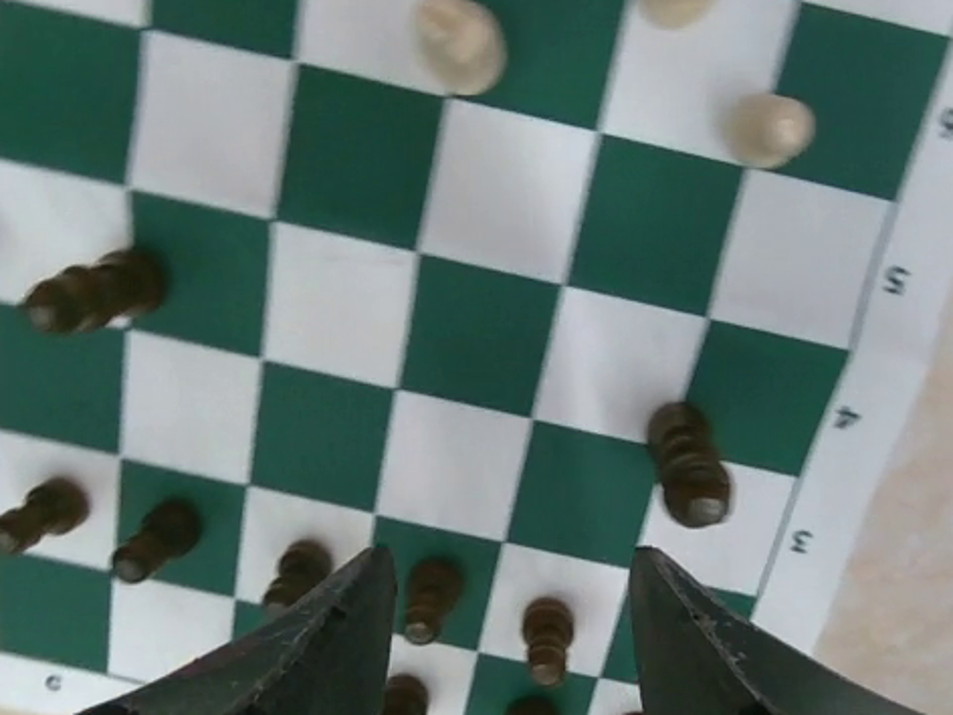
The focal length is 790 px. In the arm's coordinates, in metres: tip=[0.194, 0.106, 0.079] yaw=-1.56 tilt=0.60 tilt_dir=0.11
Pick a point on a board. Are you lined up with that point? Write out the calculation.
Board: at (414, 348)
Spot straight below the gripper: (534, 462)
Offset right in the picture ≈ -0.032 m
Offset up in the picture ≈ 0.031 m
Picture right, in the arm's axes = (cos(yaw), sin(yaw)) = (cos(-1.56), sin(-1.56)) = (0.011, -1.000)
Picture up, in the arm's axes = (-sin(yaw), cos(yaw)) = (1.000, 0.011)
Move = offset right × picture right + offset up × picture up = -0.032 × (0.011, -1.000) + 0.031 × (1.000, 0.011) = (0.031, 0.032) m
New position = tip + move = (0.194, 0.106) + (0.031, 0.032) = (0.225, 0.138) m
Distance to move = √(0.031² + 0.032²) = 0.045 m
Lined up (within 0.02 m)? 0.045 ≥ 0.02, so no
